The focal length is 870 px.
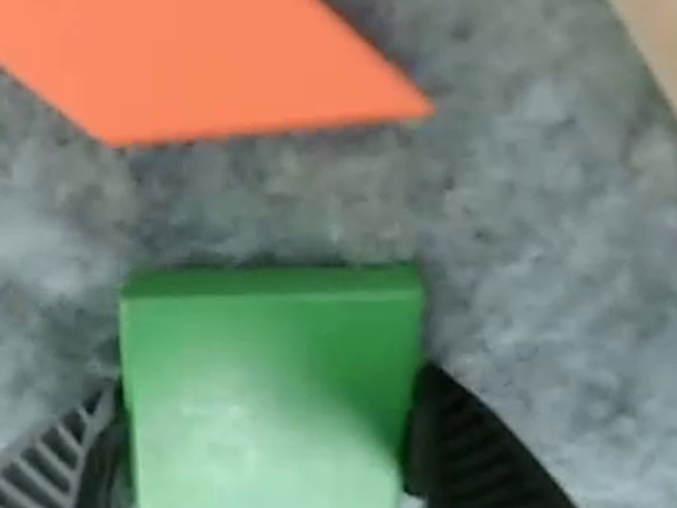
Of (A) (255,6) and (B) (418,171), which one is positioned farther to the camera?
(B) (418,171)

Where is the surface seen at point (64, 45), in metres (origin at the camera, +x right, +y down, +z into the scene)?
(-0.027, -0.020, 0.085)

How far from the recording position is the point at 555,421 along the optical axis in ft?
0.413

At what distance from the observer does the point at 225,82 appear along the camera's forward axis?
8.9 cm

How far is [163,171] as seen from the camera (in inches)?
3.98

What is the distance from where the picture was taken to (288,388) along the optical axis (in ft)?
0.357

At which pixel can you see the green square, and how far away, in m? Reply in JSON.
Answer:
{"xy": [268, 392], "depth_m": 0.109}

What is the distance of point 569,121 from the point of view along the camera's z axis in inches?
4.24

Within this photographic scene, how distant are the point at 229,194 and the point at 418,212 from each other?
0.023 m

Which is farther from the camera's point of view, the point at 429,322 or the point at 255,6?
the point at 429,322

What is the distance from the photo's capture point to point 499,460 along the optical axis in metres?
0.104

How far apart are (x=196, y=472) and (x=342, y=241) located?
0.036 meters

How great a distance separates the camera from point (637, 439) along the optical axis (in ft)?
0.426

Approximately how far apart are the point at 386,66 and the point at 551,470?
0.069 meters

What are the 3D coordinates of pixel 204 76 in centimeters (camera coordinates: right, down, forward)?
(-1.3, -1.8, 8.8)

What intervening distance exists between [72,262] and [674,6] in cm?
7.2

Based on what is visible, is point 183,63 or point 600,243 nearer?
point 183,63

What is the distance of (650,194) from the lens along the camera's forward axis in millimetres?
114
